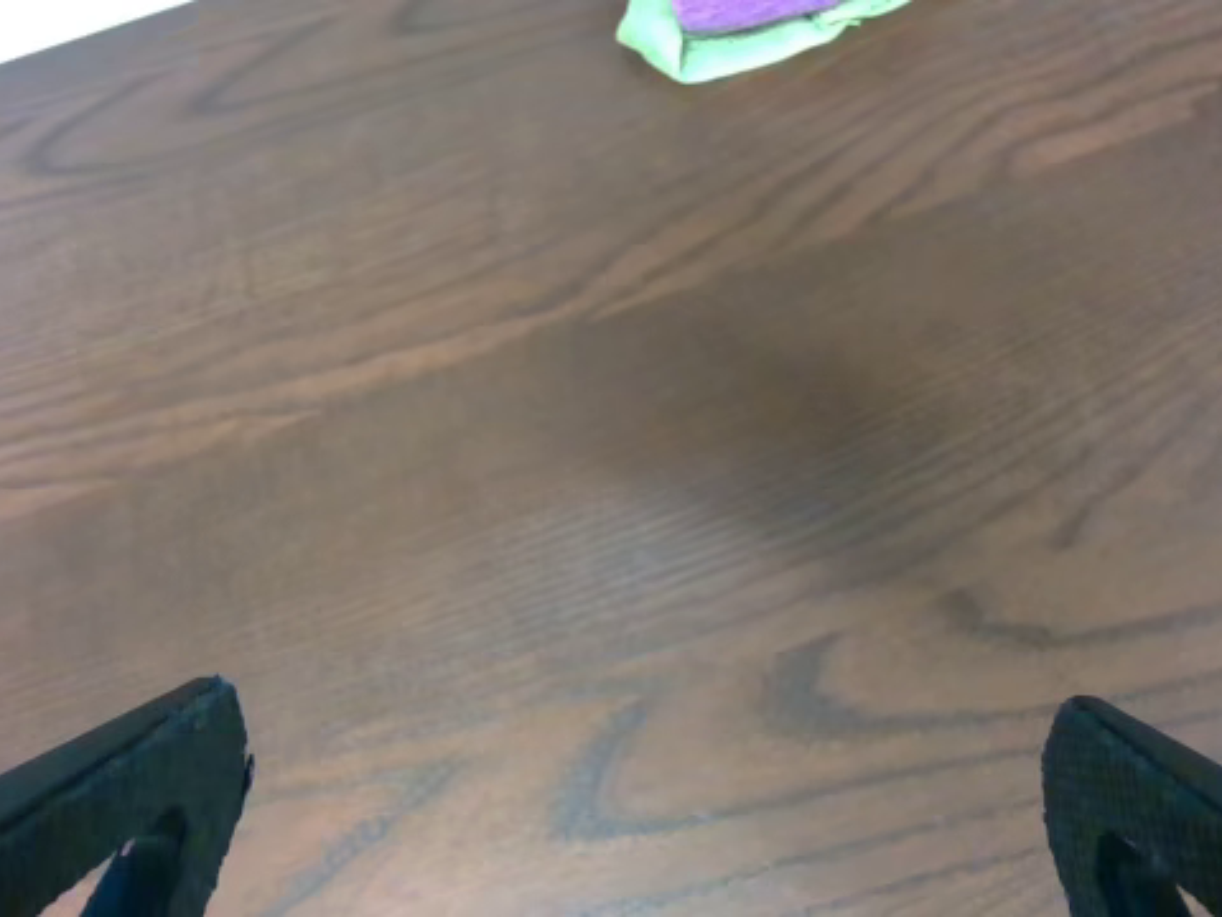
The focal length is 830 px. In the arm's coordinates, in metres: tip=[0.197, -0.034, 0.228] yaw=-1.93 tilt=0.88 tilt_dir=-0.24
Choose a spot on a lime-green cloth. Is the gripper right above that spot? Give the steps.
Lime-green cloth: at (701, 59)
Where the gripper would land: (730, 821)
Error right in the image: about -0.001 m
Error up in the image: about 0.387 m
Image right, in the arm's axes = (cos(yaw), sin(yaw)) = (cos(-1.93), sin(-1.93)) = (-0.352, -0.936)
Image up, in the arm's axes = (-sin(yaw), cos(yaw)) = (0.936, -0.352)
Move = error right * image right + error up * image up = -0.001 * (-0.352, -0.936) + 0.387 * (0.936, -0.352) = (0.363, -0.135) m
Target = tip + move = (0.197, -0.034) + (0.363, -0.135) = (0.560, -0.169) m
Distance to move = sqrt(0.363^2 + (-0.135)^2) = 0.387 m
Lined up (within 0.02 m)? 0.387 >= 0.02, so no
